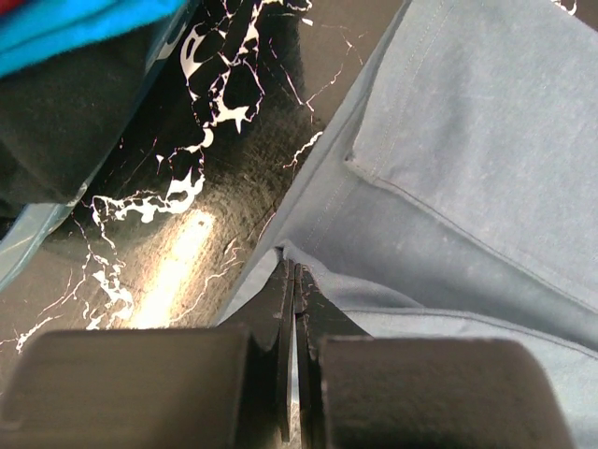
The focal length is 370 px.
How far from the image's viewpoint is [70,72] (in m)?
0.098

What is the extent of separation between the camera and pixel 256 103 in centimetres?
19.9

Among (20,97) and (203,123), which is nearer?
(20,97)

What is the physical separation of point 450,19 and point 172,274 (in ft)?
0.680

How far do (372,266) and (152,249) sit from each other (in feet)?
0.408

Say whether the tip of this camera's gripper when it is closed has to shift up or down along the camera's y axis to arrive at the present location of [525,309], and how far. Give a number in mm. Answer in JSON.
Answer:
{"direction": "down", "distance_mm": 28}

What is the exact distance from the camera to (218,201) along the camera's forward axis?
0.665 feet

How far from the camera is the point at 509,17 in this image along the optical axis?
0.196 metres

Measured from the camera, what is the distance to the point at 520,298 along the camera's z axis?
0.209m

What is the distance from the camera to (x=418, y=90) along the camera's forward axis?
0.650 feet

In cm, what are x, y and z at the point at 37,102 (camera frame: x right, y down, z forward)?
(-6.8, -3.2, 9.3)

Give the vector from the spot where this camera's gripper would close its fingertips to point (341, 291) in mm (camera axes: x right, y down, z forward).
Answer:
(25, 16, 52)

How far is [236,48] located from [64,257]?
0.496 feet

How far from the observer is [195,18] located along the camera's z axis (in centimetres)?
19.5

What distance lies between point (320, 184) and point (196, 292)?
0.303 ft

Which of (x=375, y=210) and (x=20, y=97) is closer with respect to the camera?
(x=20, y=97)

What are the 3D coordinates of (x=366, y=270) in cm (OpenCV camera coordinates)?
(3.8, 2.4, 20.7)

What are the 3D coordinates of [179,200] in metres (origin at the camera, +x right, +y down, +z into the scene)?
(-0.067, -0.015, 0.202)

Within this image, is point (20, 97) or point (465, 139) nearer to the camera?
point (20, 97)

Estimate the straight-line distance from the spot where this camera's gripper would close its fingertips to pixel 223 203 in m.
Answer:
0.075

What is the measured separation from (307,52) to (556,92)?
14.0 centimetres

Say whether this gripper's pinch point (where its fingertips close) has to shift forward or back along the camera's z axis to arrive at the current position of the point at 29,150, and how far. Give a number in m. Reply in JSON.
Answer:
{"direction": "back", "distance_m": 0.057}

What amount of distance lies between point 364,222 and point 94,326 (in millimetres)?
167

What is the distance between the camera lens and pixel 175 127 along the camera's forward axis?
200 millimetres

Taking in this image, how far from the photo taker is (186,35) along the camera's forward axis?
0.196m
